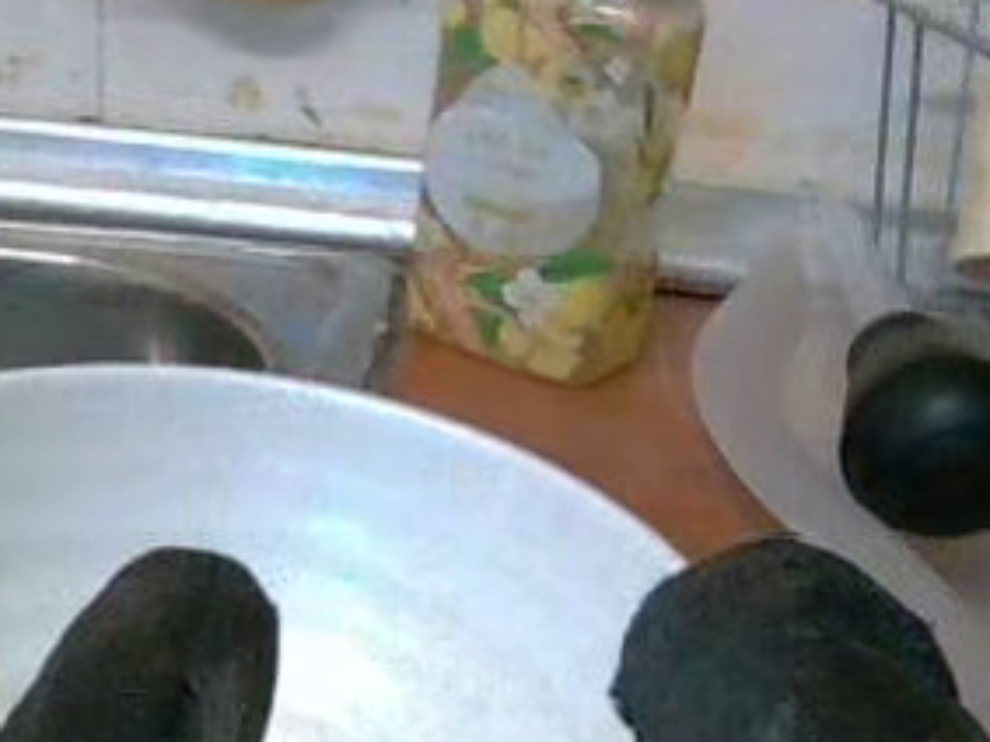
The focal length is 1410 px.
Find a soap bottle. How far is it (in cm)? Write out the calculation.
Pixel: (571, 50)
Opposite edges: (443, 46), (691, 88)
Apparent size = √((691 - 443)² + (88 - 46)²) = 252 px
Real size ≈ 7.9 cm
Distance from the camera = focal length × real size / apparent size = 1410 × 7.9 / 252 = 44.2 cm
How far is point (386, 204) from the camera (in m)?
0.556
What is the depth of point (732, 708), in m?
0.079
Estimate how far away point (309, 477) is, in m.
0.260
